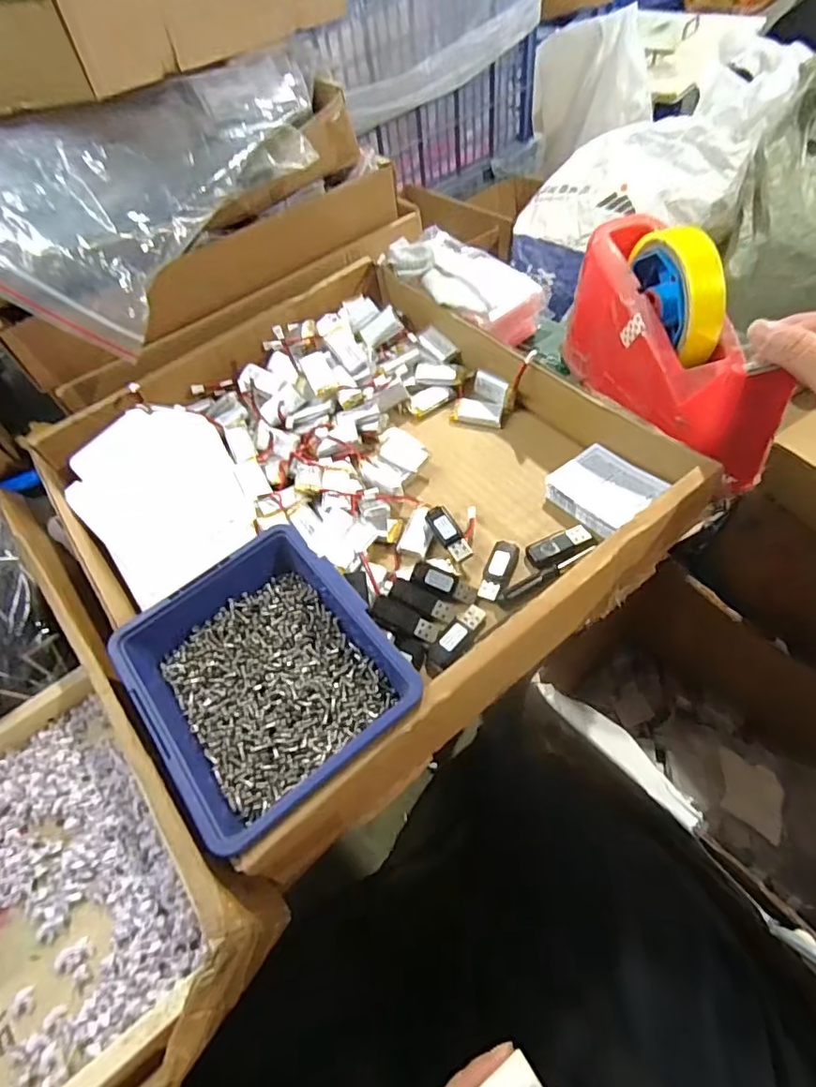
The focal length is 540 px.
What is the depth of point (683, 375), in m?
0.349
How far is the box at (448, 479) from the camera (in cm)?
39.9
